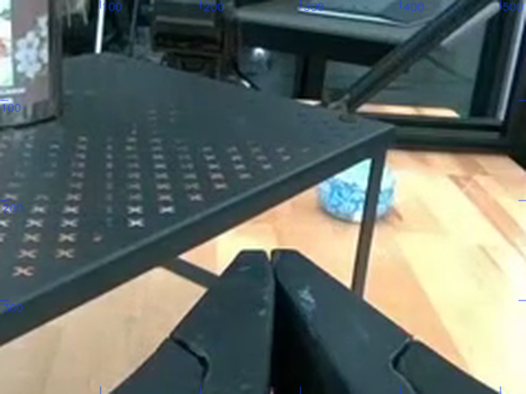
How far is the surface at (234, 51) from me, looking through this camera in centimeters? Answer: 73.3 centimeters
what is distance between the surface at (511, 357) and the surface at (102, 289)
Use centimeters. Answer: 30.5 centimeters
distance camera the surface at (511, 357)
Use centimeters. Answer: 44.2 centimeters
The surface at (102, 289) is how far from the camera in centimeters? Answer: 21.7 centimeters
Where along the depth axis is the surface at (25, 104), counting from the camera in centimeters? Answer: 32.8 centimeters
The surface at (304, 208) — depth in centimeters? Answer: 61.5 centimeters
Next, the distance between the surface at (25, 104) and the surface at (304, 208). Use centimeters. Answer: 32.6 centimeters
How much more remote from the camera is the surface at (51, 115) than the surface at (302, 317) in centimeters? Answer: 25.8 centimeters
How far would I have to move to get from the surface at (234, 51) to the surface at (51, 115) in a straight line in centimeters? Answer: 41.3 centimeters
